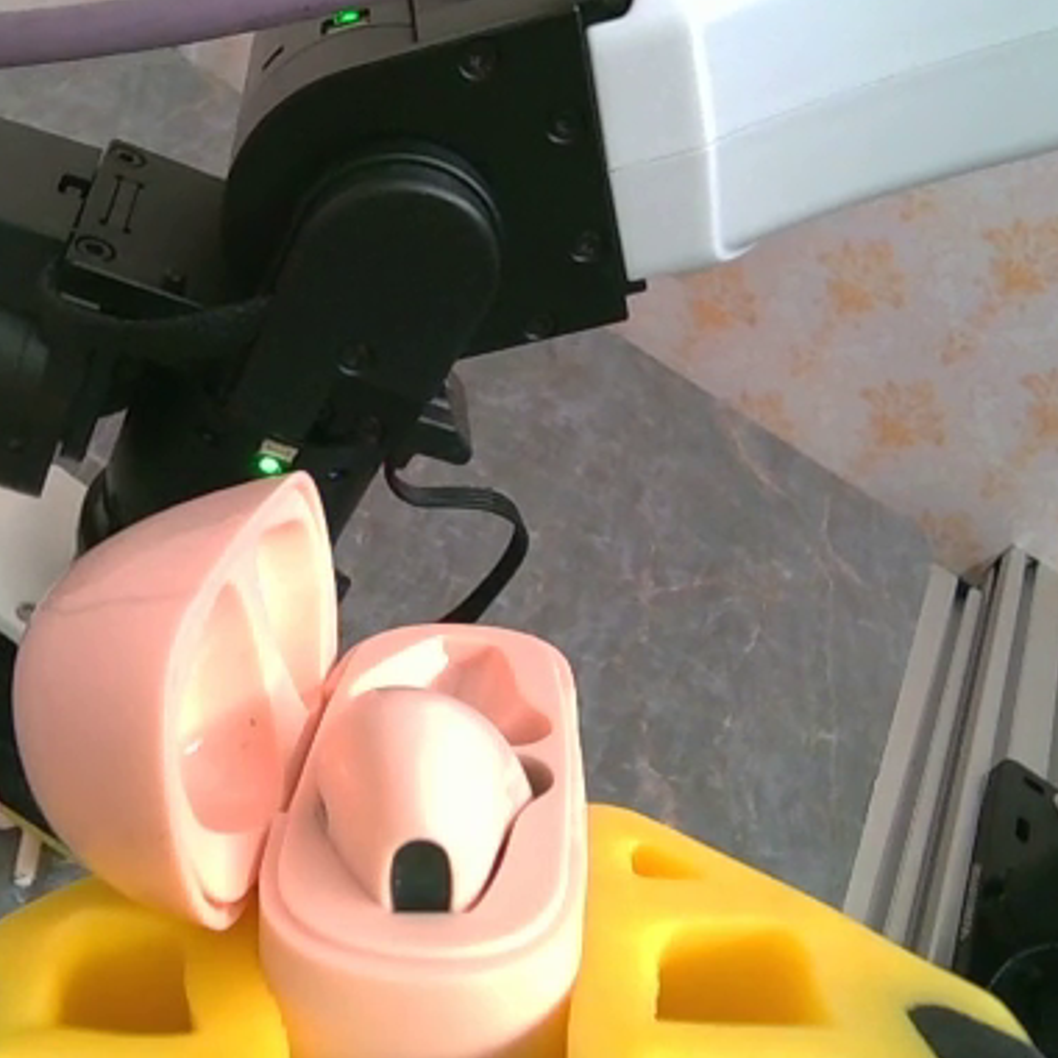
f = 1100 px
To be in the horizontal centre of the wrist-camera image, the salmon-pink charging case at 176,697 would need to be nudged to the right.
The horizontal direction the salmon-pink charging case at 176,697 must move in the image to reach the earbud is right.
